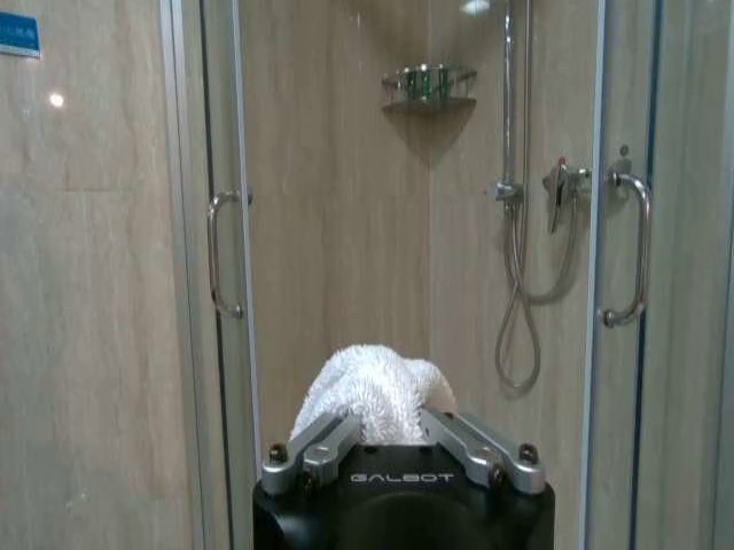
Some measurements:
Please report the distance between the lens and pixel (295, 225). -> Around 1140 mm
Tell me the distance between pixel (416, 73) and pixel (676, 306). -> Around 889 mm
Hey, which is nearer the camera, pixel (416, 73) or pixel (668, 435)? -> Pixel (668, 435)
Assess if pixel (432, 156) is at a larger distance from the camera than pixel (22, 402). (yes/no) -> Yes
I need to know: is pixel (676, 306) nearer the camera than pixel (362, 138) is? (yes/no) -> Yes
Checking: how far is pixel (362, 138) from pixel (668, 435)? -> Around 1011 mm
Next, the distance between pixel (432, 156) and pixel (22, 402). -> Around 1276 mm
